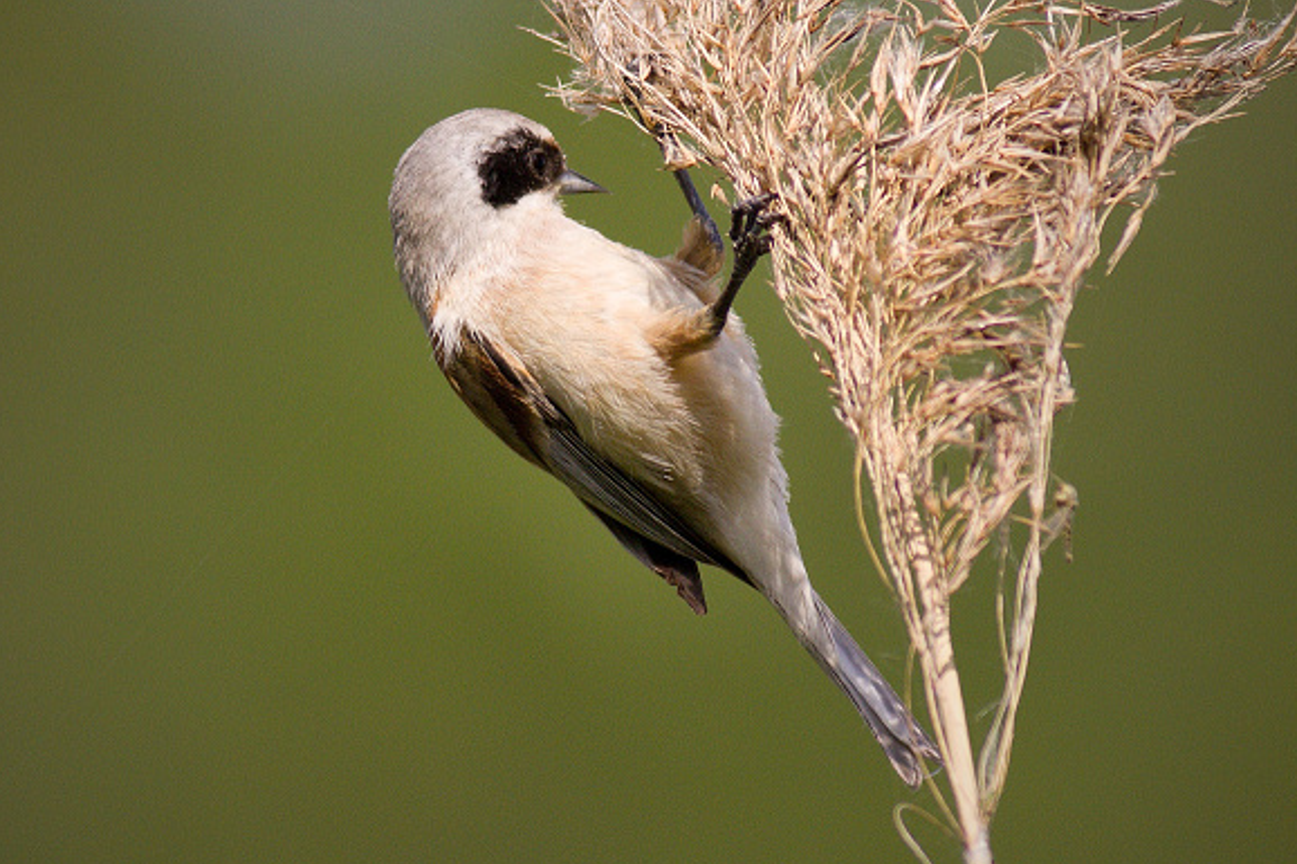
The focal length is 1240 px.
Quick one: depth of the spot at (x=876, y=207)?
13.1 centimeters

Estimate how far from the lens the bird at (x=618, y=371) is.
17.5 centimeters

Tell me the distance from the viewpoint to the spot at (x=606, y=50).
15.4 centimeters

